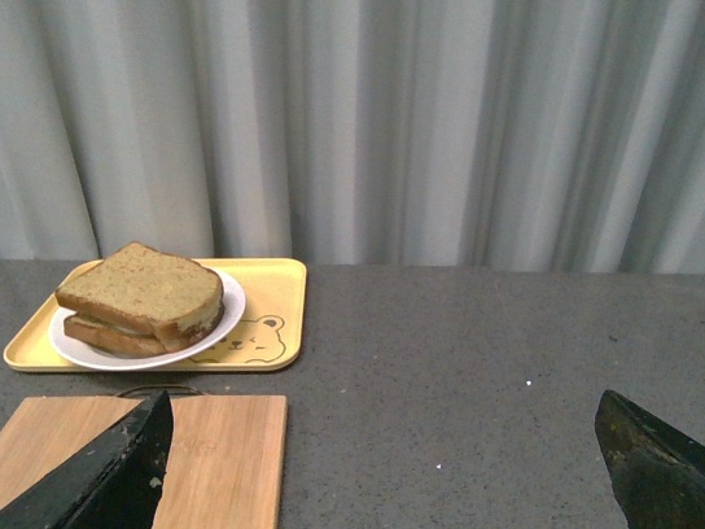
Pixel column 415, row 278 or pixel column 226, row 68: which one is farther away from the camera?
Pixel column 415, row 278.
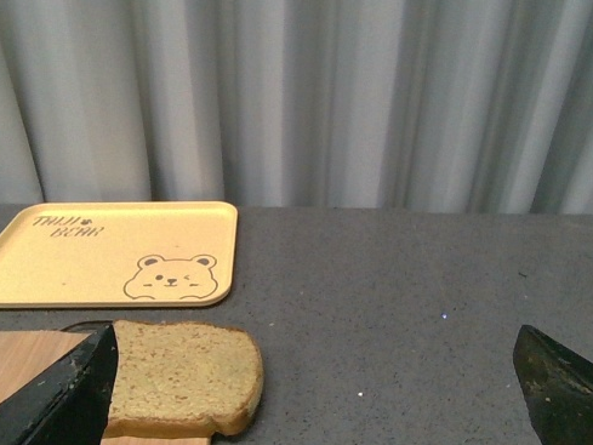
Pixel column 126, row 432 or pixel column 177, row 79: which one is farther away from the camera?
Pixel column 177, row 79.
